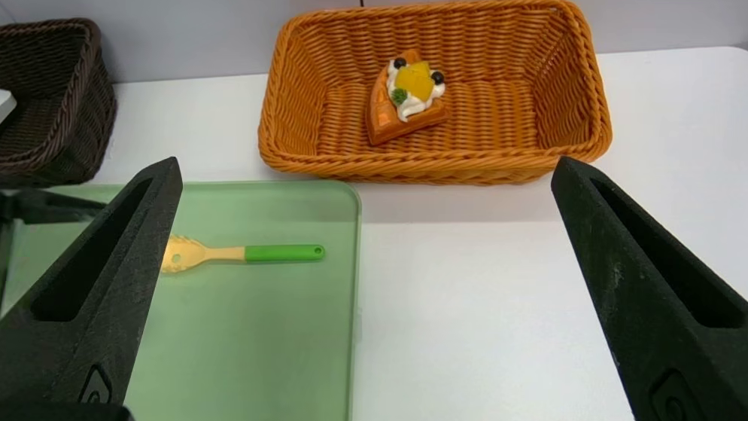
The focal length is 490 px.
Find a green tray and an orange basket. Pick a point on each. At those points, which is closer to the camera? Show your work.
Green tray: at (244, 362), depth ≈ 42.7 cm
Orange basket: at (508, 46), depth ≈ 50.2 cm
Depths: 42.7 < 50.2
Closer: green tray
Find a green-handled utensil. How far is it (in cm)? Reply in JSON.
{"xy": [187, 253], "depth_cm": 48.1}
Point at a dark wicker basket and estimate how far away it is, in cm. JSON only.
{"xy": [36, 59], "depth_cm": 58.7}
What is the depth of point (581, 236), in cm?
10.1
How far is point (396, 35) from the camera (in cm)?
51.3
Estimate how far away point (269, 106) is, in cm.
45.9
